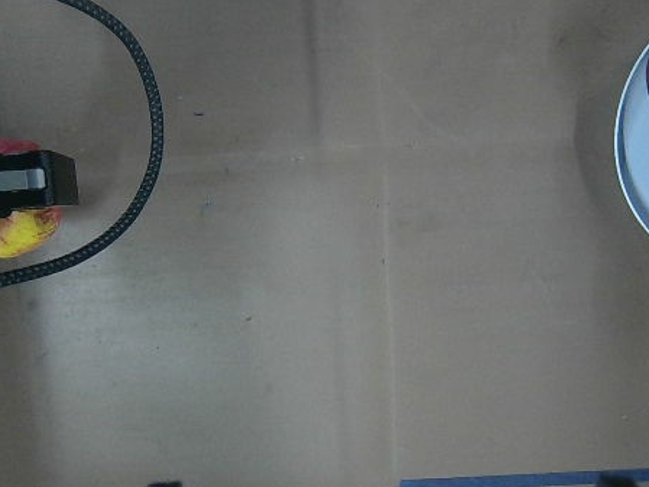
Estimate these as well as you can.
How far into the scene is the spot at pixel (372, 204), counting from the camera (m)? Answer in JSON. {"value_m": 0.450}
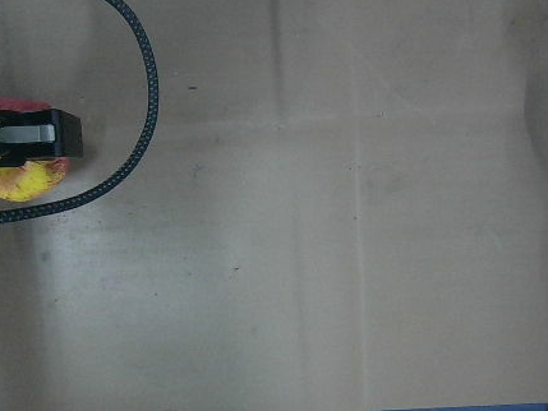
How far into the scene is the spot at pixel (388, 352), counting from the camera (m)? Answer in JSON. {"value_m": 0.466}
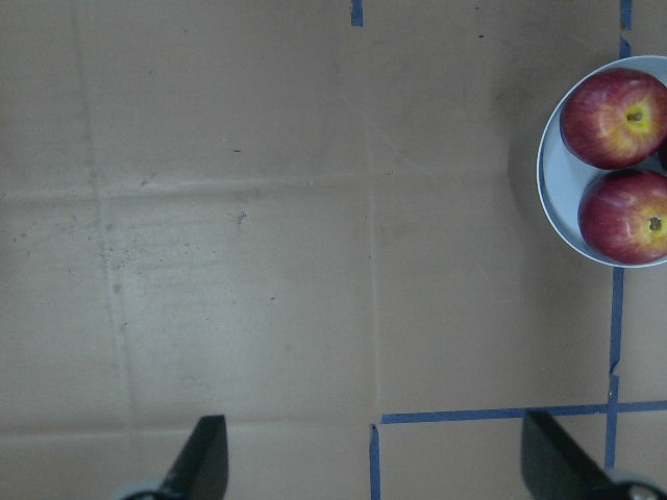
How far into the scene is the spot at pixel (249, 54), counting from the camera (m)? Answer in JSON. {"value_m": 0.429}
